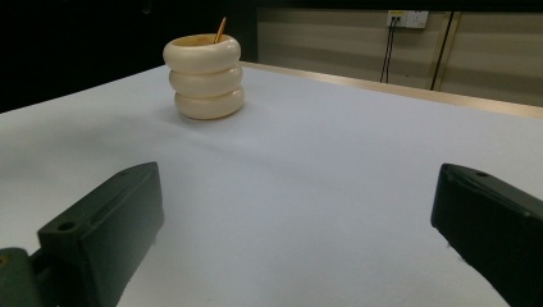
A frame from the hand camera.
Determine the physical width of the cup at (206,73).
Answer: 97 mm
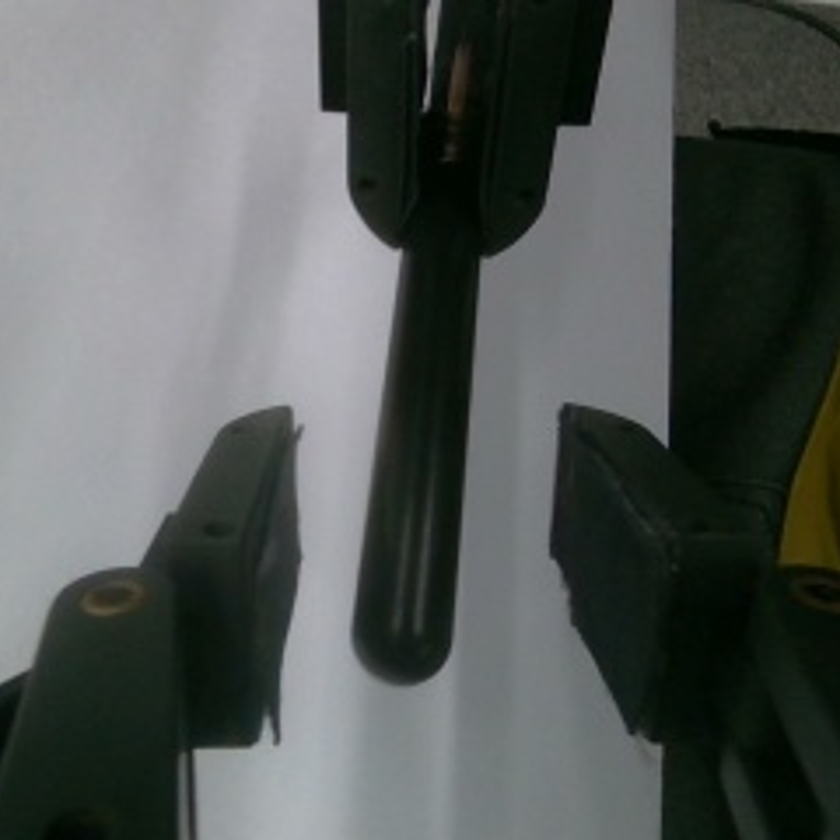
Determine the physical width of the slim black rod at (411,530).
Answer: 11 mm
